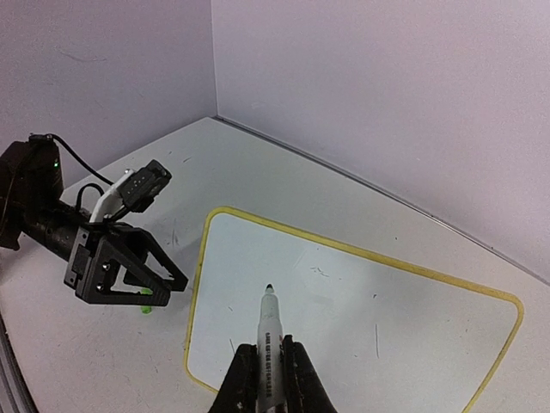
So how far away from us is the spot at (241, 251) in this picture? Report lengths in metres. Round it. 0.26 metres.
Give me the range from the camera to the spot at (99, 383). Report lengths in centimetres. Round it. 30 centimetres.
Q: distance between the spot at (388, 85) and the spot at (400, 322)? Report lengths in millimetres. 453 millimetres.
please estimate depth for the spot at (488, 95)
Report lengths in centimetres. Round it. 38 centimetres.
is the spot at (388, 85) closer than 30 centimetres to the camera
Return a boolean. False
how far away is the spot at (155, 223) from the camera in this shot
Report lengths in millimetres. 521 millimetres.
